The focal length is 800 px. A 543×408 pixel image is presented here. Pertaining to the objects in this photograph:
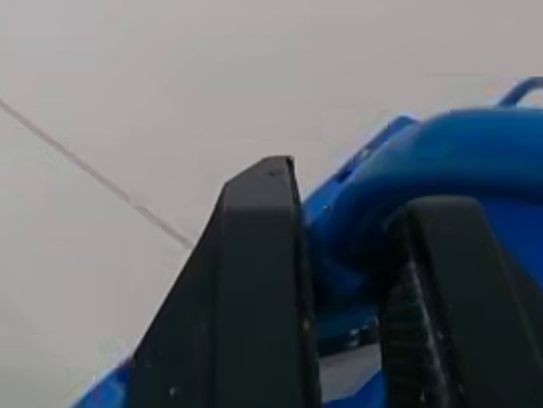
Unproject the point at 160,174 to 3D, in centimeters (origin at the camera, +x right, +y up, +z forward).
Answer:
(-5.4, 1.5, 38.6)

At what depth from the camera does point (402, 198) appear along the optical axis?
0.07 metres

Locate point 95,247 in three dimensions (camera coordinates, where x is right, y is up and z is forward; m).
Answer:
(-0.078, -0.019, 0.357)

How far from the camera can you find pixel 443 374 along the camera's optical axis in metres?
0.07

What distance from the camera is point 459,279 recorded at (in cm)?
7.2

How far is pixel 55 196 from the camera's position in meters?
0.38

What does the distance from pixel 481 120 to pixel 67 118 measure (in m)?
0.39

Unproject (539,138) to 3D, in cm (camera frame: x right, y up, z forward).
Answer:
(2.0, 0.5, 6.1)

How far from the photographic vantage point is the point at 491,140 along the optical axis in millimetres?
62

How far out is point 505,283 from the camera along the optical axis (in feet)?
0.24

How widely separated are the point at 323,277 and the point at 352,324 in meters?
0.01

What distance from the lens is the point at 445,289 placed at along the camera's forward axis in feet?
0.23

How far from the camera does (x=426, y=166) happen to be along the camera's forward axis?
0.218ft

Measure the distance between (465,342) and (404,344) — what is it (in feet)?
0.04

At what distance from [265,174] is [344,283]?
0.01 meters

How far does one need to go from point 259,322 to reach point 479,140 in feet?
0.08

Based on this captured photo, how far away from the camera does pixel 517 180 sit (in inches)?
2.42
